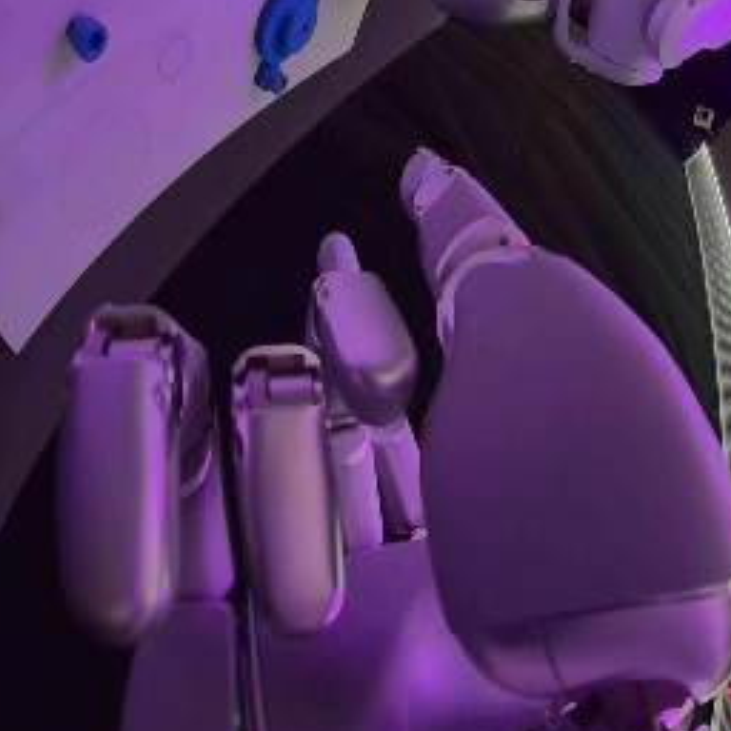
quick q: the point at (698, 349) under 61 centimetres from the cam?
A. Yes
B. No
B. No

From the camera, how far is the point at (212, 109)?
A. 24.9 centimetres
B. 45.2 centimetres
A. 24.9 centimetres

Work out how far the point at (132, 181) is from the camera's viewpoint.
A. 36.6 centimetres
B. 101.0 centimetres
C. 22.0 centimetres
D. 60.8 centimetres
C. 22.0 centimetres

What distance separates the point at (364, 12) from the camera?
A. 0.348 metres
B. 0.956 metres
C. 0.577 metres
A. 0.348 metres

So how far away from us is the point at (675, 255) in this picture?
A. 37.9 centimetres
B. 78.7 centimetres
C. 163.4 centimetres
C. 163.4 centimetres

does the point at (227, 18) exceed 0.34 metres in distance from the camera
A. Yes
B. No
B. No

